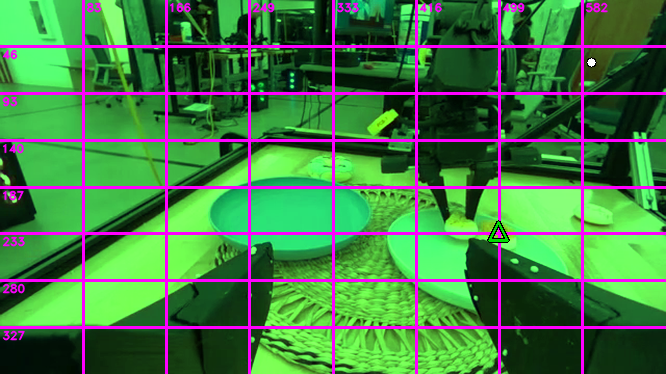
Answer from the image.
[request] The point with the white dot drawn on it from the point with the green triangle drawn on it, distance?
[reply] ~3.50 m
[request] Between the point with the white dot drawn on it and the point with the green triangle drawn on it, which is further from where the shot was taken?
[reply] the point with the white dot drawn on it
